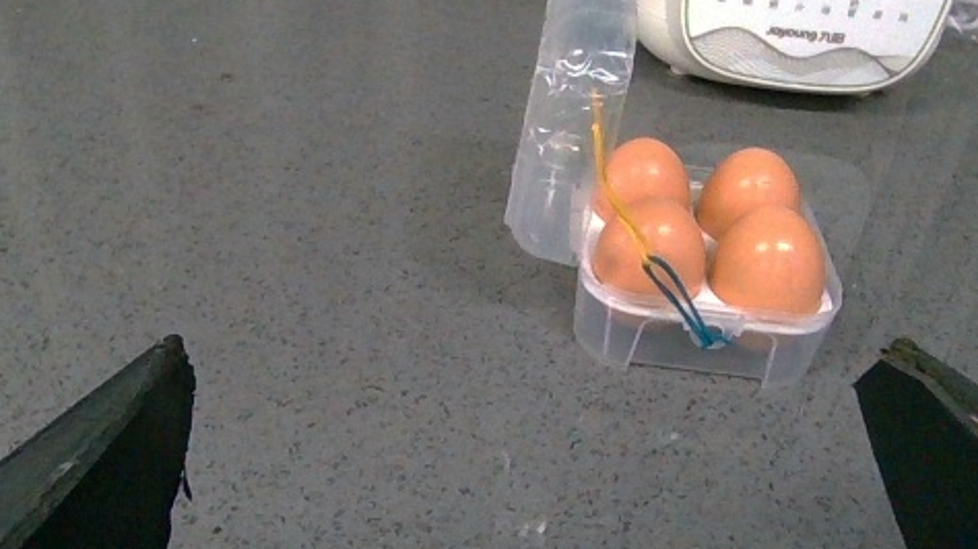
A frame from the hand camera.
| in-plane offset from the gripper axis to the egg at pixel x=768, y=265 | 4.3 inches to the right, 4.2 inches down |
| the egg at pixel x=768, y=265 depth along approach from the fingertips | 6.9 inches |
